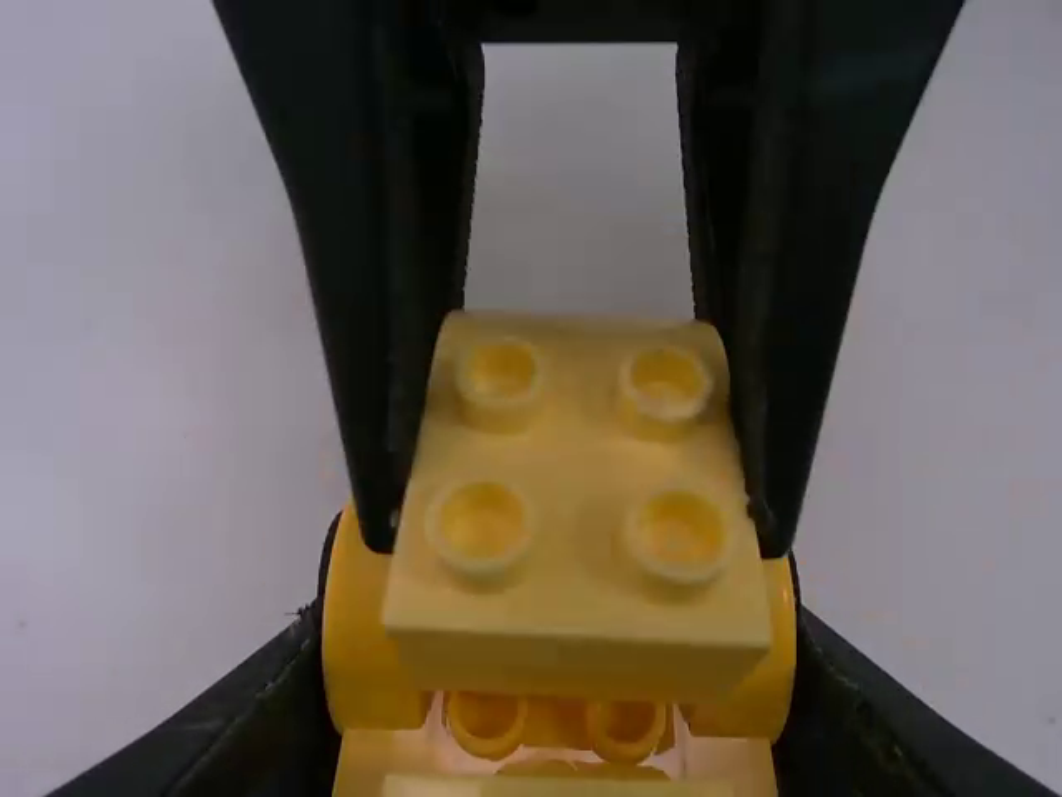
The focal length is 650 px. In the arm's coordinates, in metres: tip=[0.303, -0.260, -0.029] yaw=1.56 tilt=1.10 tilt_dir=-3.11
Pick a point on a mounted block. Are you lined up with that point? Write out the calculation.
Mounted block: pixel (576, 557)
Going straight down, the gripper lands at: (548, 639)
Offset right in the image ≈ 0.006 m
Offset up in the image ≈ -0.005 m, ignoring height (the point only appears above the landing spot because of the viewpoint)
Image right, in the arm's axes = (cos(yaw), sin(yaw)) = (cos(1.56), sin(1.56)) = (0.011, 1.000)
Image up, in the arm's axes = (-sin(yaw), cos(yaw)) = (-1.000, 0.011)
Move = offset right · image right + offset up · image up = 0.006 · (0.011, 1.000) + (-0.005) · (-1.000, 0.011) = (0.005, 0.006) m
Target = tip + move = (0.303, -0.260) + (0.005, 0.006) = (0.308, -0.254) m
Length of the move = √(0.005² + 0.006²) = 0.008 m
Lined up (within 0.02 m)? 0.008 < 0.02, so yes
